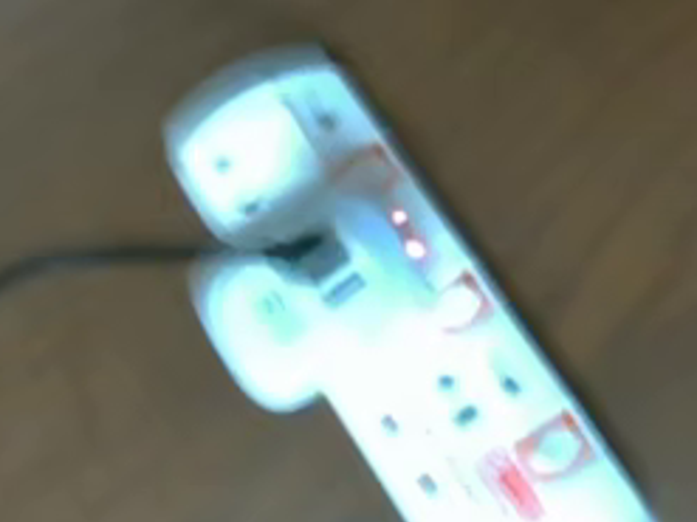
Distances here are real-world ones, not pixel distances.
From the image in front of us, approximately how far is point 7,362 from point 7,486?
4.9 cm

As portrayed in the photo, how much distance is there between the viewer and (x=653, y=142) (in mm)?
321

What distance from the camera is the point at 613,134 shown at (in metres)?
0.324

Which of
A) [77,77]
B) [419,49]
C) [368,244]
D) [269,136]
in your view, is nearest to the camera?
[368,244]

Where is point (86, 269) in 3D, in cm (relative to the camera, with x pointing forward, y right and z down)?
(36.0, -10.5, 0.3)

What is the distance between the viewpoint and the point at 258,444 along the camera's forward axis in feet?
1.114

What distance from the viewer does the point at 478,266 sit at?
32.8cm

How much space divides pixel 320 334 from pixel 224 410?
0.081m

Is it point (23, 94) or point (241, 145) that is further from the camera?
point (23, 94)

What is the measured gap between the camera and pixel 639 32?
1.067ft

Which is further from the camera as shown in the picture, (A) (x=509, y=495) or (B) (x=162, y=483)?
(B) (x=162, y=483)

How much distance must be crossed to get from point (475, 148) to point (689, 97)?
2.92 inches

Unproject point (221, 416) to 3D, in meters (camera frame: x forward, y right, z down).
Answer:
(0.343, -0.048, 0.058)

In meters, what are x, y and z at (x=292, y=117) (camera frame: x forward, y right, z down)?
(0.316, -0.020, -0.050)

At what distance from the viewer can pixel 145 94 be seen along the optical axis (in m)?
0.362

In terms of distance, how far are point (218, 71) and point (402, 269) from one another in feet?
0.413

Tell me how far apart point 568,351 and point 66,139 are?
212 mm

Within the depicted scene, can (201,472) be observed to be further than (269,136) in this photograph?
Yes

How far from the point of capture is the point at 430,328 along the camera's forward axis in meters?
0.305

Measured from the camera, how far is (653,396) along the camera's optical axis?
1.029 feet

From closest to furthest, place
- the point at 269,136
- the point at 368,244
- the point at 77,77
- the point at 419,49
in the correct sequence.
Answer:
the point at 368,244 < the point at 269,136 < the point at 419,49 < the point at 77,77

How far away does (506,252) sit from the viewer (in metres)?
0.327

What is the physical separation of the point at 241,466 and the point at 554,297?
0.422ft
